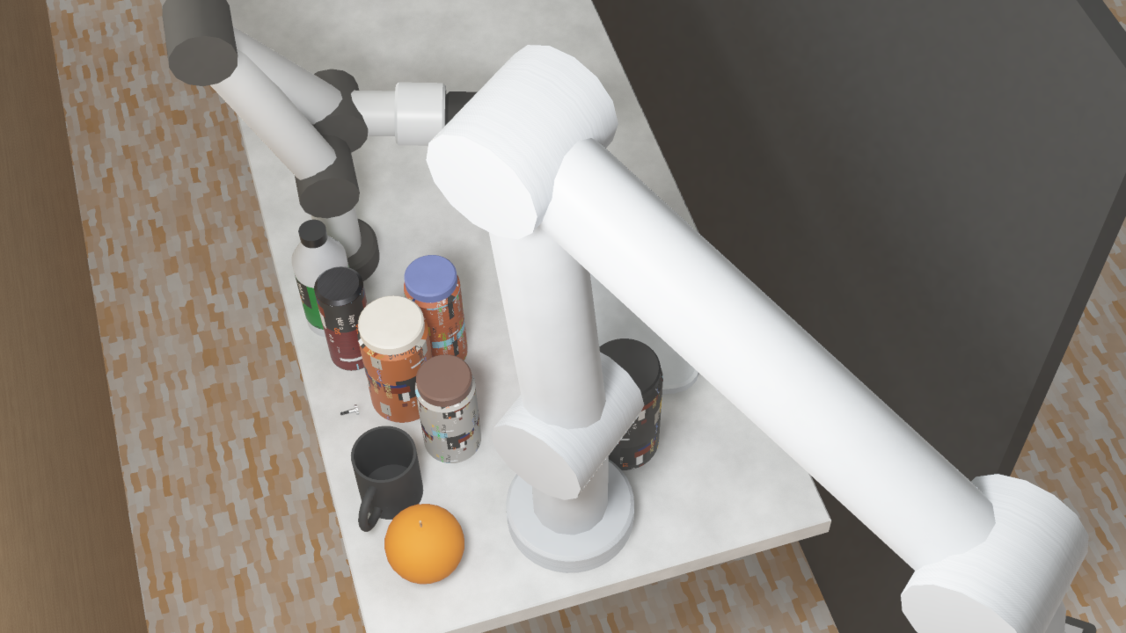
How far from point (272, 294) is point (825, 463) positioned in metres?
1.77

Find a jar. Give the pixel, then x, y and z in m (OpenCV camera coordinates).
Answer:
(448,409), at (-0.118, 0.096, 1.589)

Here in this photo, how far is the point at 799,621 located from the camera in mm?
2384

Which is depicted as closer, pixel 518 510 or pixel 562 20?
pixel 518 510

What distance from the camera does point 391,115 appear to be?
1.72 meters

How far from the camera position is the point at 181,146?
9.763 feet

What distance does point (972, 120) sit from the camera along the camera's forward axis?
1.49m

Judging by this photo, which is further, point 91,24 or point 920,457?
point 91,24

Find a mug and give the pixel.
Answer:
(385, 462)

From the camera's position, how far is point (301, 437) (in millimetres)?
2591

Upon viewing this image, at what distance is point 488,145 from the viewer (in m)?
1.12

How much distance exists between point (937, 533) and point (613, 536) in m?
0.51

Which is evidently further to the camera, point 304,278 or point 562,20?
point 562,20

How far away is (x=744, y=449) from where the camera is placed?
1.69m

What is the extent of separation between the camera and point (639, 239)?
114.5 centimetres

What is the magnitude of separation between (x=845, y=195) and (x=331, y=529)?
3.504 ft

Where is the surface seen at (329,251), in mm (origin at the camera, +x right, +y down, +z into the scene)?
(-255, -71, 1684)

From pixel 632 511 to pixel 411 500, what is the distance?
235 millimetres

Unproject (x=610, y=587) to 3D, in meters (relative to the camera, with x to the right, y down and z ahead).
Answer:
(0.050, 0.283, 1.604)
